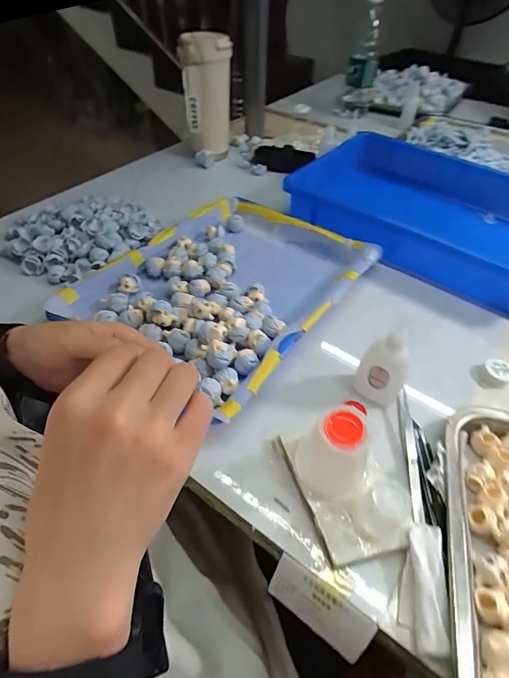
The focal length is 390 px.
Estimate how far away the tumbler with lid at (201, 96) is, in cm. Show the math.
Endpoints: (204, 31), (199, 152)
Physical span ≈ 20.1 cm
Apparent span = √((204 − 199)² + (152 − 31)²) = 121 px
Distance = focal length × physical span / apparent span = 390 × 20.1 / 121 = 64.8 cm
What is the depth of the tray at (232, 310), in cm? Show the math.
Endpoints: (373, 245), (213, 422)
Physical span ≈ 29.0 cm
Apparent span = √((373 − 213)² + (422 − 245)²) = 239 px
Distance = focal length × physical span / apparent span = 390 × 29.0 / 239 = 47.3 cm
